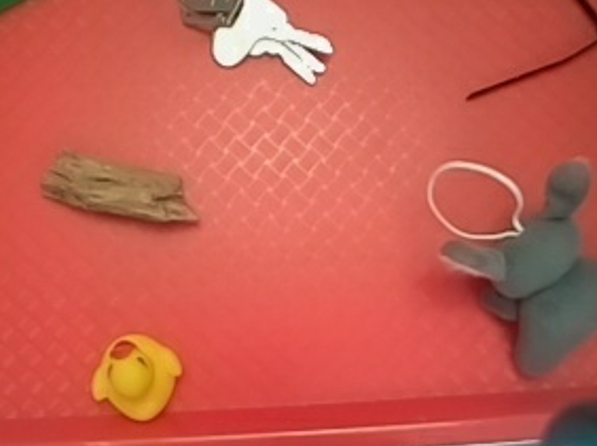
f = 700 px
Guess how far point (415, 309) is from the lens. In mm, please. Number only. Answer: 296
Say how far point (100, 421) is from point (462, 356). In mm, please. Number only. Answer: 153
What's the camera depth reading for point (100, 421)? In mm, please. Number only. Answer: 280
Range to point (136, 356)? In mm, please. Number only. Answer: 268
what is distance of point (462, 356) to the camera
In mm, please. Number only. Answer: 294
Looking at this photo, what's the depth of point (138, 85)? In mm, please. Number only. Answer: 305
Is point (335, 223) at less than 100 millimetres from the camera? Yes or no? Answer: no
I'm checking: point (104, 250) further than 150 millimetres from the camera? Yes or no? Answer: yes
